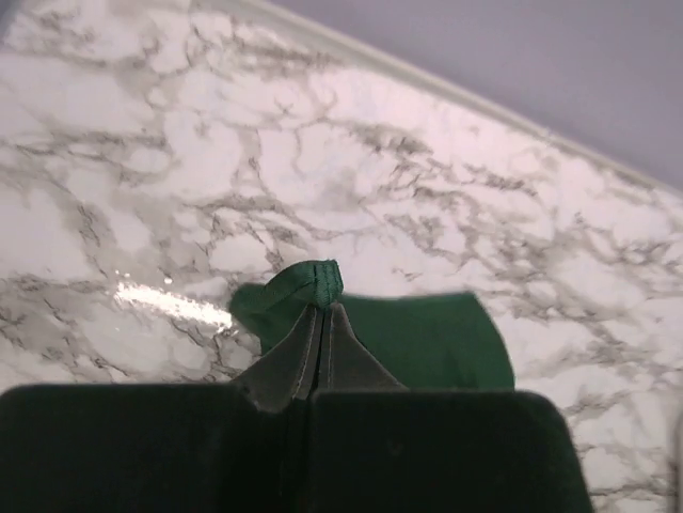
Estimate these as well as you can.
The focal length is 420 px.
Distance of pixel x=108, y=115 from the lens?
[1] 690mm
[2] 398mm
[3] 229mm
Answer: 2
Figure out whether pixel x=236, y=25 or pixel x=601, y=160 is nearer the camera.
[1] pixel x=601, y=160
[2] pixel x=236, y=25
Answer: 2
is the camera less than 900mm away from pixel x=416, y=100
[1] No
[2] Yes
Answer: 2
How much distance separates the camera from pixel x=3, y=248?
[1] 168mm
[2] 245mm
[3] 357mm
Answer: 3
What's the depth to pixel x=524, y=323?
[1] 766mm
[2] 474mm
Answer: 2
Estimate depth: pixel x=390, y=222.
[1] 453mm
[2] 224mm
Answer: 1
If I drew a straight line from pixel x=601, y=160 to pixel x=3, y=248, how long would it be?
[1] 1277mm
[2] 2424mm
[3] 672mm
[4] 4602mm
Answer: 3
